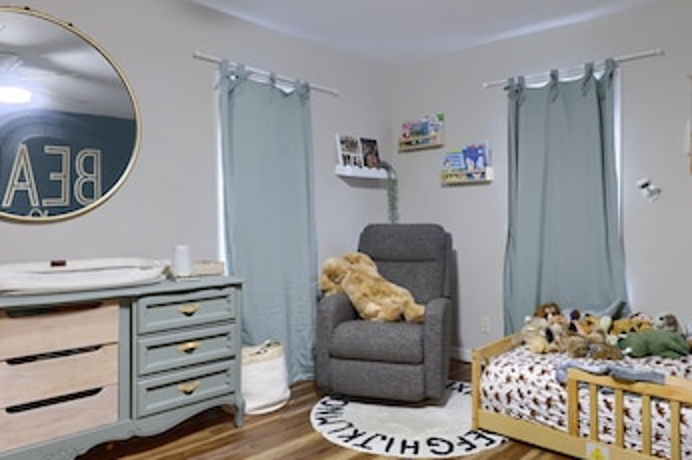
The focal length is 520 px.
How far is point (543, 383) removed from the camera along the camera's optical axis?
244cm

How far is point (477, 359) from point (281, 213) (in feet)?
5.18

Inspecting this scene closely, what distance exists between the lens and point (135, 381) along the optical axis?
236cm

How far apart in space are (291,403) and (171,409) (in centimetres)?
83

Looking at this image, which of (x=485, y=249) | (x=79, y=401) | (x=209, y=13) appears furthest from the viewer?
(x=485, y=249)

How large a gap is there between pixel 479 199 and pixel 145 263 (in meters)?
2.33

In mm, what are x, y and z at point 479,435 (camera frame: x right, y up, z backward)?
(662, -1012, -2566)

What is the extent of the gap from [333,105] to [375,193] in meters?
0.79

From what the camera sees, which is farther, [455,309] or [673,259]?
[455,309]

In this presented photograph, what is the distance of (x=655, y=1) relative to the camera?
3.01 metres

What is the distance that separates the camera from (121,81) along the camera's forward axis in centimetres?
279

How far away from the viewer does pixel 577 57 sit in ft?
11.0

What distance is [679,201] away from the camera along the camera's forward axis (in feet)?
9.71

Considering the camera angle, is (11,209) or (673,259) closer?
(11,209)

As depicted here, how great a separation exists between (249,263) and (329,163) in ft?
3.46

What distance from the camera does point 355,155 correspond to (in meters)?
4.08

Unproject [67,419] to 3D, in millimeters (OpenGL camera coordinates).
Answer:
(-1124, -764, -2168)

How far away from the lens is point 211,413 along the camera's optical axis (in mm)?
2970

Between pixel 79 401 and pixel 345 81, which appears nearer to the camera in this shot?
pixel 79 401

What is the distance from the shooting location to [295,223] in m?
3.56

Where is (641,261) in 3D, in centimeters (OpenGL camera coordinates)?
(179, -19, -310)

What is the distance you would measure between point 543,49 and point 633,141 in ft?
2.88

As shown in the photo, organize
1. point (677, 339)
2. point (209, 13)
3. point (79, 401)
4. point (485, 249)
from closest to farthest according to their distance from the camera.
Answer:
point (79, 401) < point (677, 339) < point (209, 13) < point (485, 249)
